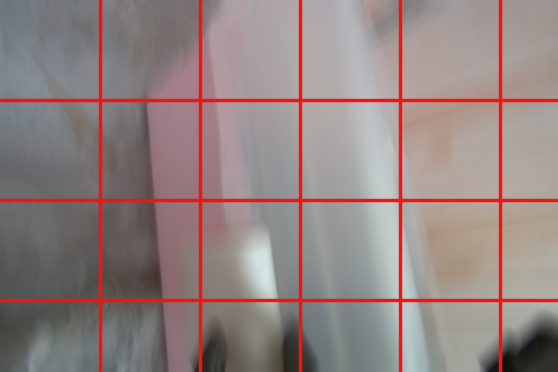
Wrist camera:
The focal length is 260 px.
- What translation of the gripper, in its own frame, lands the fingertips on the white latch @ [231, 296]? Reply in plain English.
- The three-part move needed to put the fingertips on the white latch @ [231, 296] is 0.7 centimeters to the left, 1.5 centimeters up and 0.7 centimeters forward.
